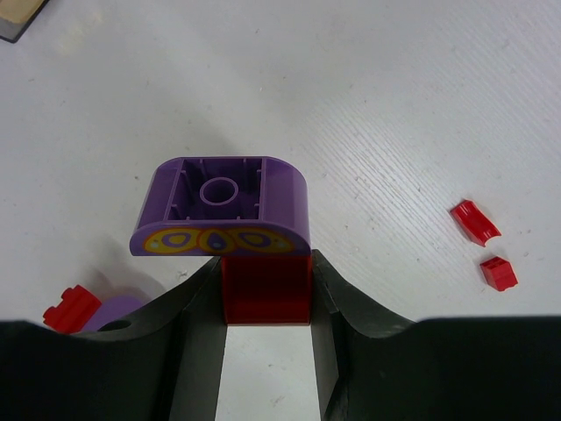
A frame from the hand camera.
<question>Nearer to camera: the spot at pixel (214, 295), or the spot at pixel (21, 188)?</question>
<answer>The spot at pixel (214, 295) is nearer the lens.</answer>
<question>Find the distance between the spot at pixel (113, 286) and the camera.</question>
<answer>Around 29.5 centimeters.</answer>
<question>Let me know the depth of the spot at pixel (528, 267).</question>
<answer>I'd say 27.8 centimeters.</answer>
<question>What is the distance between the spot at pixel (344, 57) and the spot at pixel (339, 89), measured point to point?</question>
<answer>Approximately 2.3 centimeters.</answer>
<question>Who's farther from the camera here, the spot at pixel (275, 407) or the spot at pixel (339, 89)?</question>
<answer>The spot at pixel (275, 407) sits farther back.</answer>
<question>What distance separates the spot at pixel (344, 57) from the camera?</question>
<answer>Roughly 25.9 centimeters.</answer>
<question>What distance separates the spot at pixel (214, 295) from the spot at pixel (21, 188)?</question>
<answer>~26.8 centimeters</answer>
